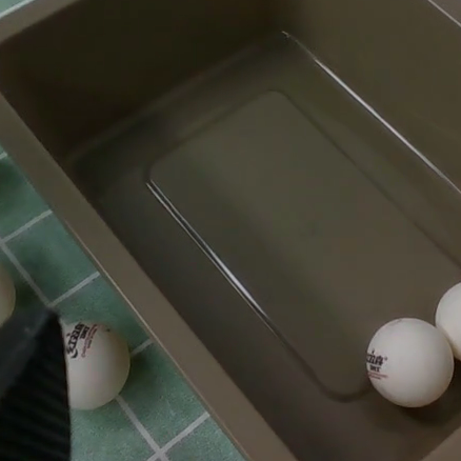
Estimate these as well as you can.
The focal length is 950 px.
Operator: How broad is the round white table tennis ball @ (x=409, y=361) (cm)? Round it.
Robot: 4 centimetres.
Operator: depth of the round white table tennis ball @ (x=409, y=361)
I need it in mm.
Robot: 431 millimetres.
